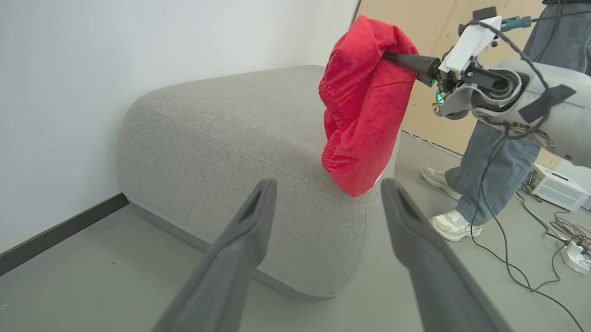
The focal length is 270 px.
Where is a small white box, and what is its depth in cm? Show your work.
Position in the image: (558, 191)
Edges: (551, 203), (563, 176)
Span in pixels = sqrt((563 - 551)**2 + (203 - 176)**2) = 30 px
True span ~ 18.4 cm
Depth = focal length * true span / span in pixels = 270 * 18.4 / 30 = 165.6 cm
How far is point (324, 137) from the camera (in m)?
0.53
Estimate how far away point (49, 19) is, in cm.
35.9
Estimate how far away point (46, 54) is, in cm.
37.8
